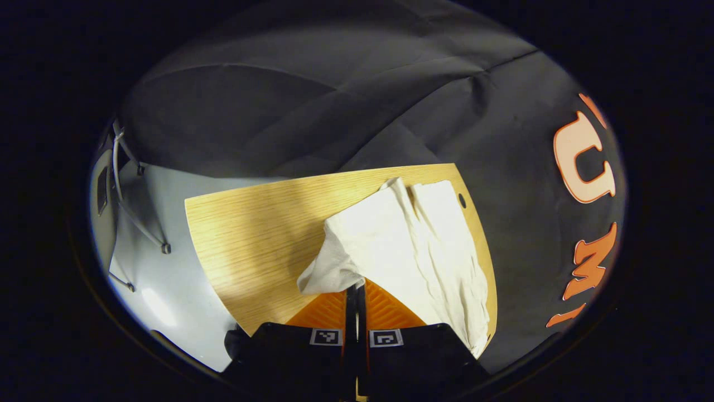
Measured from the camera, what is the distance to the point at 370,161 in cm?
72.1

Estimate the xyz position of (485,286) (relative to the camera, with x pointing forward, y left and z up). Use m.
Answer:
(0.408, -0.414, -0.296)

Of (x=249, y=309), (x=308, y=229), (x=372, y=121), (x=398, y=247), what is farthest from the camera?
(x=372, y=121)

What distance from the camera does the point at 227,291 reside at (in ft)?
0.342

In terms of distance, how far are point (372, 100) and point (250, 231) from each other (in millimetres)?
555

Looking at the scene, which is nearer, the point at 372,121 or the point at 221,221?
the point at 221,221

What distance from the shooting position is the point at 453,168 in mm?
610

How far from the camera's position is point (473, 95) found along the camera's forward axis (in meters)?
0.425

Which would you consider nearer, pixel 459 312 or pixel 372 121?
pixel 459 312

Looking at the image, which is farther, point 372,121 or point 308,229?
point 372,121

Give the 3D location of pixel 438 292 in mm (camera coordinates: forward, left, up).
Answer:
(253, -141, -173)

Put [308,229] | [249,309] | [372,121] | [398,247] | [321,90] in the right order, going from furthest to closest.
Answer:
[372,121], [321,90], [398,247], [308,229], [249,309]

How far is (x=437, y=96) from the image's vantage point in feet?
1.538

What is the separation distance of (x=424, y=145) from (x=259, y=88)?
63.1 cm

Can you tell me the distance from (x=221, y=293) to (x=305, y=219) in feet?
0.400

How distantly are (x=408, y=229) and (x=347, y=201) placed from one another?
11.1 cm

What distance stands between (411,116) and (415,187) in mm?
422

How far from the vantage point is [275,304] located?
12.6cm

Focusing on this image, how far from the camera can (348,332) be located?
68 mm

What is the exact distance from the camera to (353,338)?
64 millimetres

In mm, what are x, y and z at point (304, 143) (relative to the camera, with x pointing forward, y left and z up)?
(622, 199, 266)

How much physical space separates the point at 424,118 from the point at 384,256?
0.587m

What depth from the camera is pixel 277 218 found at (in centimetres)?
16.1
